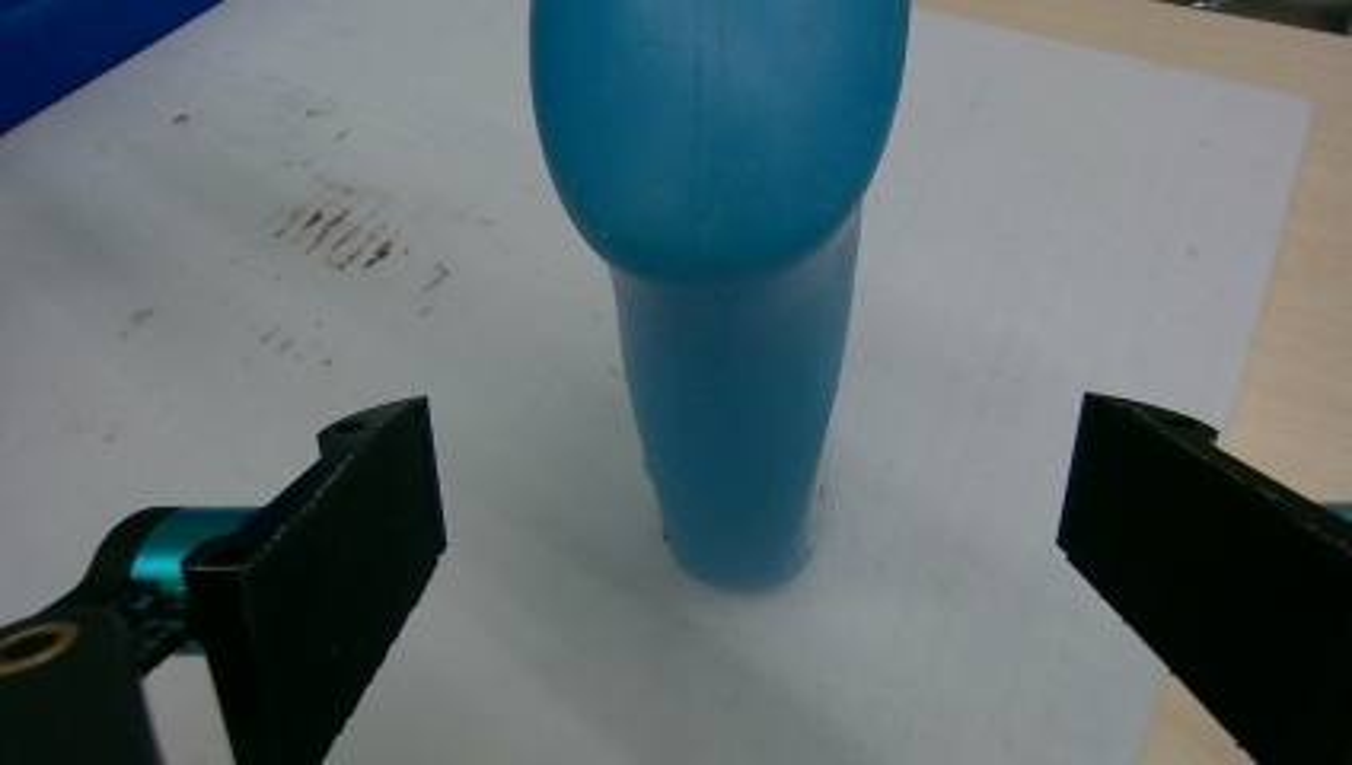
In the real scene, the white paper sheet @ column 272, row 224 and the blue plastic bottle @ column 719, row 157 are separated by 0.307 meters, point to point.
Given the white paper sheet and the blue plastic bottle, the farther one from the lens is the white paper sheet.
